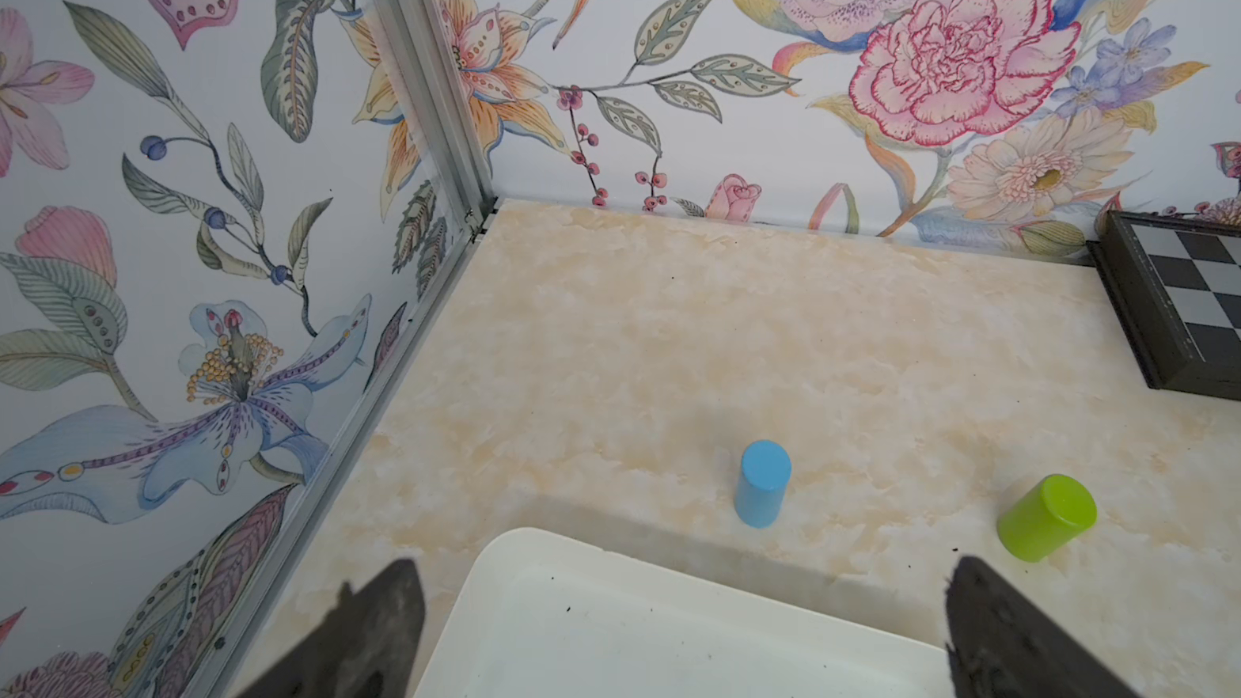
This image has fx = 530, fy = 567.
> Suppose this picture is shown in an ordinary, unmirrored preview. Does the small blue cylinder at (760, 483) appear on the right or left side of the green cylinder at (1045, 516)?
Left.
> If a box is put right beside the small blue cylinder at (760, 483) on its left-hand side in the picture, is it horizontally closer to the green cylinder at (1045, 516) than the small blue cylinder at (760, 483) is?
No.
